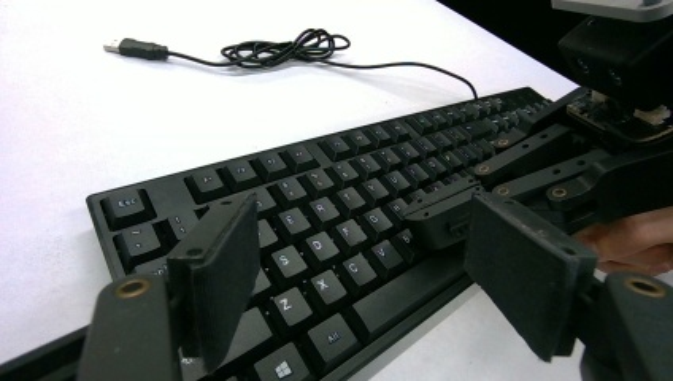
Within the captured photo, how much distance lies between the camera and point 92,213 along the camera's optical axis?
0.506 ft

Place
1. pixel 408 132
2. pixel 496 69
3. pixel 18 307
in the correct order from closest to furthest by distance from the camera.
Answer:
pixel 18 307
pixel 408 132
pixel 496 69

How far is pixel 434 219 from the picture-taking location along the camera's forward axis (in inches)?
6.65

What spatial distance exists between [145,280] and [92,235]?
128 mm

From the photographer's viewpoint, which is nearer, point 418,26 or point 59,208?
point 59,208

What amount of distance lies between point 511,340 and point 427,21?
1.594 ft

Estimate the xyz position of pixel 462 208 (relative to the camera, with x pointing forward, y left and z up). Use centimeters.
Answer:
(16.8, -6.1, -0.9)

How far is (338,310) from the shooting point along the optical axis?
0.516 feet

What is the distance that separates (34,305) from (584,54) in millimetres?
249

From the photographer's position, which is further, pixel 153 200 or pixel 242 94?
pixel 242 94

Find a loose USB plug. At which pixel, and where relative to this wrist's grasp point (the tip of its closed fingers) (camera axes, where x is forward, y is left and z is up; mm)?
(130, 48), offset (157, 172, 120)

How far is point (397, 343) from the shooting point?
0.548 ft

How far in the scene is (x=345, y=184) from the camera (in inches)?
8.07

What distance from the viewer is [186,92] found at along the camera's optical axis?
261mm

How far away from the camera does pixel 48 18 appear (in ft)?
0.928

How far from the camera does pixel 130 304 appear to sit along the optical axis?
6.1 cm

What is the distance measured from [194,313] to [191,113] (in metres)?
0.209

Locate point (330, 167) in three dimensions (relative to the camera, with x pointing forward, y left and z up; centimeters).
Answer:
(21.0, 0.3, 1.4)
